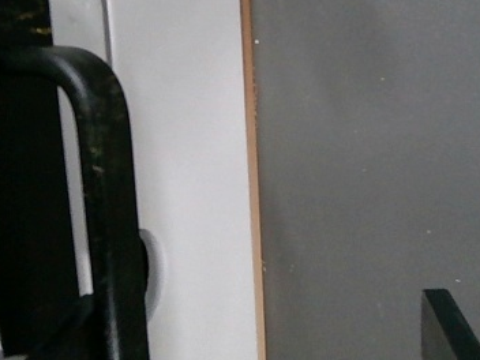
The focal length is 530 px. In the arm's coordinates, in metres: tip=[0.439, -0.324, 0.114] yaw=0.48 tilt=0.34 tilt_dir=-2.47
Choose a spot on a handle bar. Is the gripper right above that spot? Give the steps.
Handle bar: pixel (107, 243)
Going straight down, the gripper lands at: (361, 207)
Error right in the image ≈ -0.027 m
Error up in the image ≈ 0.038 m (measured parallel to the ground, though from here the point appears below the landing spot)
Image right, in the arm's axes = (cos(yaw), sin(yaw)) = (cos(0.48), sin(0.48)) = (0.887, 0.462)
Image up, in the arm's axes = (-sin(yaw), cos(yaw)) = (-0.462, 0.887)
Move = error right * image right + error up * image up = -0.027 * (0.887, 0.462) + 0.038 * (-0.462, 0.887) = (-0.042, 0.021) m
Target = tip + move = (0.439, -0.324) + (-0.042, 0.021) = (0.397, -0.303) m
Length of the move = sqrt((-0.042)^2 + 0.021^2) = 0.047 m
Lined up (within 0.02 m)? 0.047 >= 0.02, so no
